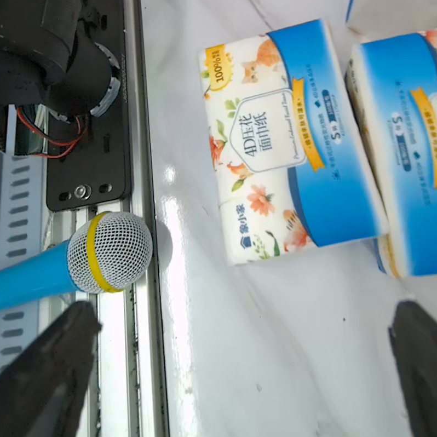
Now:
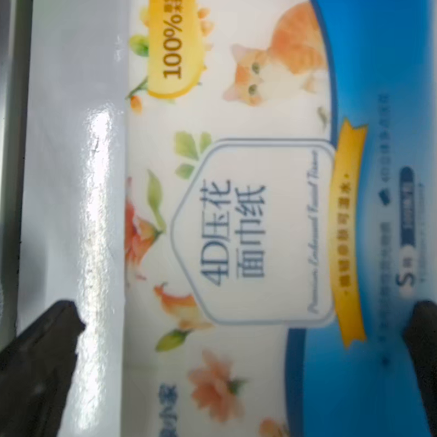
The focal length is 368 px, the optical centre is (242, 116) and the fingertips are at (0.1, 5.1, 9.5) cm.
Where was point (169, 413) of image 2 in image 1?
[242, 217]
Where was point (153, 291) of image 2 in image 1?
[226, 167]
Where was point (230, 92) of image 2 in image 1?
[244, 80]
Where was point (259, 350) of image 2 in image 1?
[276, 180]
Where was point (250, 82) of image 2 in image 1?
[251, 74]
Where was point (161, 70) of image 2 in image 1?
[215, 80]
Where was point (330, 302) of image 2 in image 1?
[303, 153]
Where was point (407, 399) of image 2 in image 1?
[349, 188]
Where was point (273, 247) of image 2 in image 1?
[273, 135]
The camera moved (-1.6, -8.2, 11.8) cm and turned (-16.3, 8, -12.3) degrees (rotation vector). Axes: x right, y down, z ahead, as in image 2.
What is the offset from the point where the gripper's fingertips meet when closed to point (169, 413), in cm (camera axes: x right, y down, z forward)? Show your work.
Match in image 1: (242, 217)
Lens distortion: small
Corrected for the turn = (242, 217) rotated by (16.3, -8, 12.3) degrees = (181, 103)
Parallax in y = 103 - 413 = -310 px
Pixels from centre = 103 - 116 = -13 px
Depth = (focal length * move down - pixels from centre * move ahead) / parallax = (368 * (-8.2) - (-13) * 11.8) / (-310) = (-3017.6 - (-153.4)) / (-310) = -2864.2 / (-310) = 9.2 cm
Right of the camera ≈ -1.8 cm
Down from the camera ≈ 7.0 cm
Offset = (right, down, depth) - fingertips = (-1.8, 7.0, 9.2) - (0.1, 5.1, 9.5) = (-1.9, 1.9, -0.3) cm
Between the fingers? maybe
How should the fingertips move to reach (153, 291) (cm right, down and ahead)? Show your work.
Match in image 1: (226, 167)
Lens distortion: small
Corrected for the turn = (226, 167) rotated by (16.3, -8, 12.3) degrees = (174, 52)
Parallax in y = 52 - 291 = -239 px
Pixels from centre = 52 - 116 = -64 px
Depth = (focal length * move down - pixels from centre * move ahead) / parallax = (368 * (-8.2) - (-64) * 11.8) / (-239) = (-3017.6 - (-755.2)) / (-239) = -2262.4 / (-239) = 9.5 cm
Right of the camera ≈ -2.3 cm
Down from the camera ≈ 4.2 cm
Offset = (right, down, depth) - fingertips = (-2.3, 4.2, 9.5) - (0.1, 5.1, 9.5) = (-2.4, -0.9, 0.0) cm
Between the fingers? maybe
